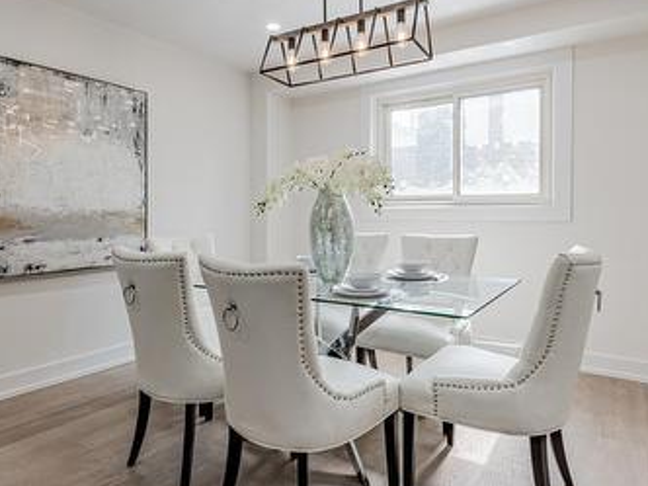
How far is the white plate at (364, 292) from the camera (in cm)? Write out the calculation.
Opposite edges: (332, 289), (387, 293)
True span ≈ 24.6 cm
Span in pixels = √((387 − 332)² + (293 − 289)²) = 55 px
Focal length ≈ 470 px
Distance = focal length × true span / span in pixels = 470 × 24.6 / 55 = 210.2 cm
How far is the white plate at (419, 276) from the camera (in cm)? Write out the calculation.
Opposite edges: (387, 275), (448, 278)
True span ≈ 31.6 cm
Span in pixels = √((448 − 387)² + (278 − 275)²) = 61 px
Distance = focal length × true span / span in pixels = 470 × 31.6 / 61 = 243.5 cm
